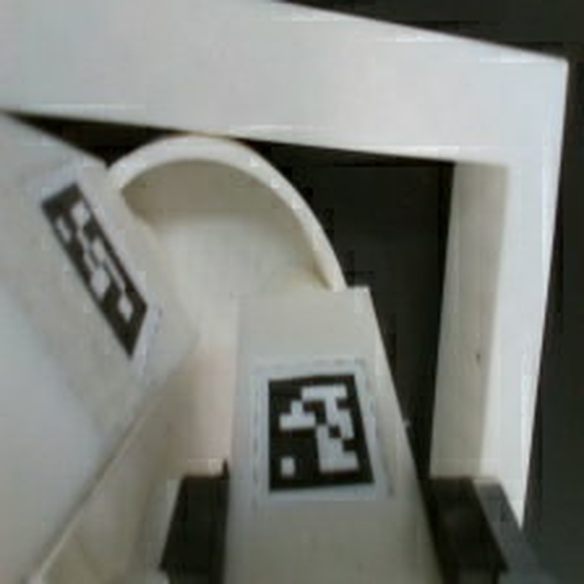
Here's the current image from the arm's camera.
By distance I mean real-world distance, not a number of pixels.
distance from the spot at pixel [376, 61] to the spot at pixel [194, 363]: 8 centimeters
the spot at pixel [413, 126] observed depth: 12 centimeters
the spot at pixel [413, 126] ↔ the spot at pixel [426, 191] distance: 4 centimeters
